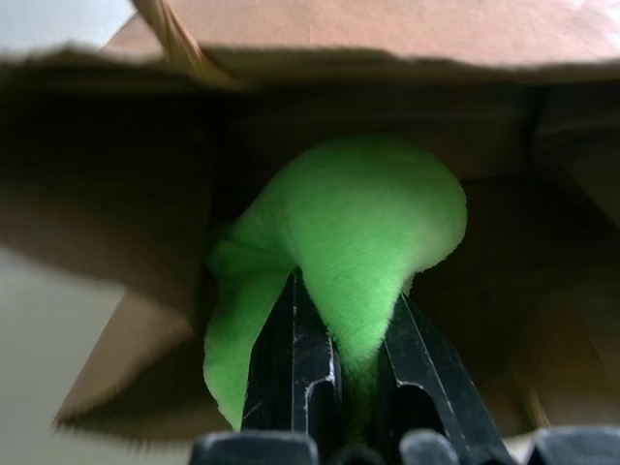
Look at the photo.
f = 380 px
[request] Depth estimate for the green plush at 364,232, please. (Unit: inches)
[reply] 2.8 inches
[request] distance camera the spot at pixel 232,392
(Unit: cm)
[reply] 8.6 centimeters
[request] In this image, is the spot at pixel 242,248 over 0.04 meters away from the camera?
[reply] yes
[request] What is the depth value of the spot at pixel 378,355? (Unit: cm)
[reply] 6.6 centimeters
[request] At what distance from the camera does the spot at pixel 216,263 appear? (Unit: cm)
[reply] 10.6 centimeters
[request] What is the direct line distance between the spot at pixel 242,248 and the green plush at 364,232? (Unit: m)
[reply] 0.041 meters
